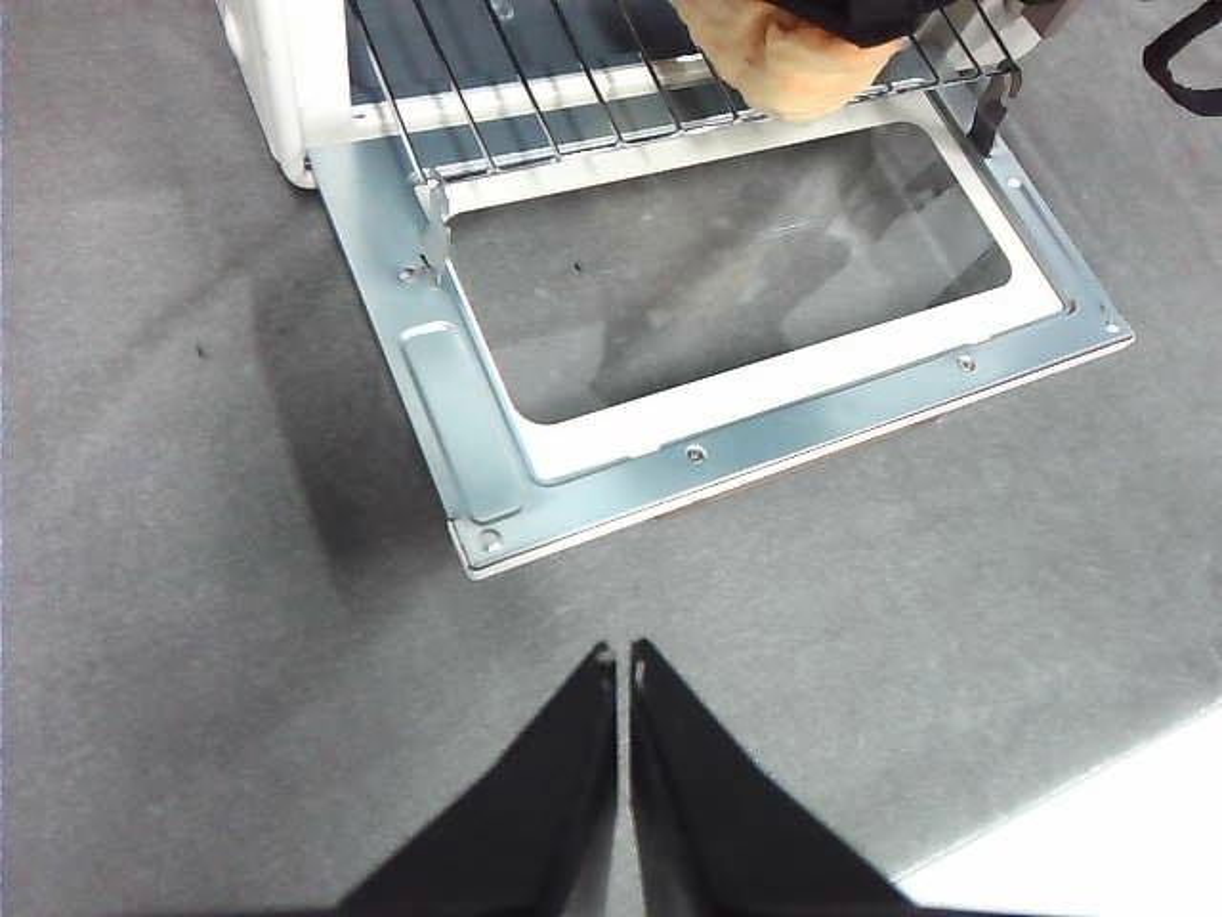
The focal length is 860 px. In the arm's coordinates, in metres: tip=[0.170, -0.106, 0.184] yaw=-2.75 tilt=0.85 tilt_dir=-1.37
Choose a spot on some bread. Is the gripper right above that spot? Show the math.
Bread: at (795, 71)
Where the gripper would land: (517, 776)
Error right in the picture ≈ 0.069 m
Error up in the picture ≈ 0.205 m
Picture right, in the arm's axes = (cos(yaw), sin(yaw)) = (cos(-2.75), sin(-2.75)) = (-0.924, -0.382)
Picture up, in the arm's axes = (-sin(yaw), cos(yaw)) = (0.382, -0.924)
Move = error right · picture right + error up · picture up = 0.069 · (-0.924, -0.382) + 0.205 · (0.382, -0.924) = (0.015, -0.216) m
Goal = tip + move = (0.170, -0.106) + (0.015, -0.216) = (0.185, -0.322) m
Length of the move = √(0.015² + (-0.216)²) = 0.217 m
Lined up (within 0.02 m)? 0.217 ≥ 0.02, so no
